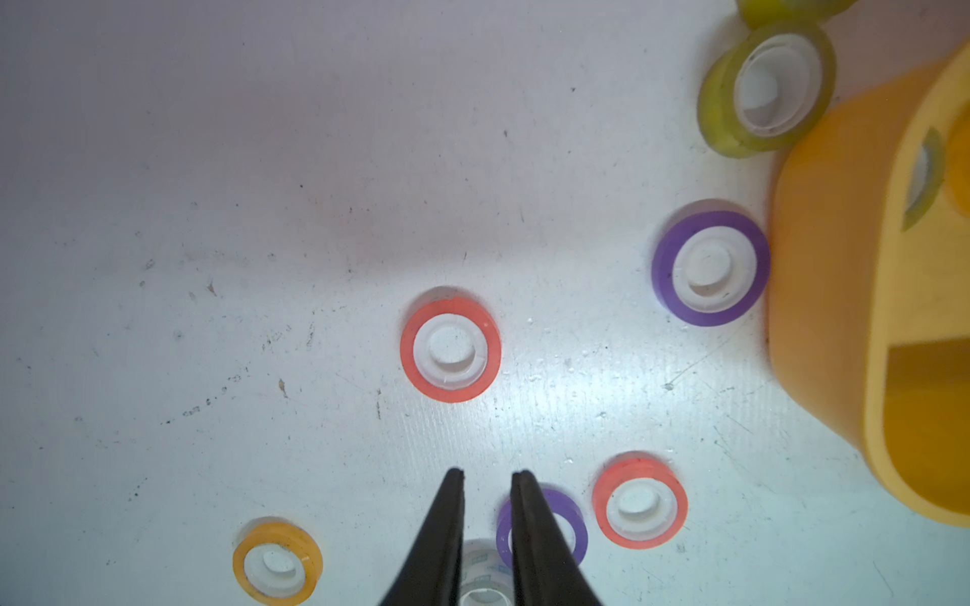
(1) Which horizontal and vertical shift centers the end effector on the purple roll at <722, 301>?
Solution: right 12.0 centimetres; up 1.0 centimetres
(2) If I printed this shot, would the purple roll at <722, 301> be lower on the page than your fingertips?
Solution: no
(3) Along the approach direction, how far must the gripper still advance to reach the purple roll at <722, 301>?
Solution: 8.9 centimetres
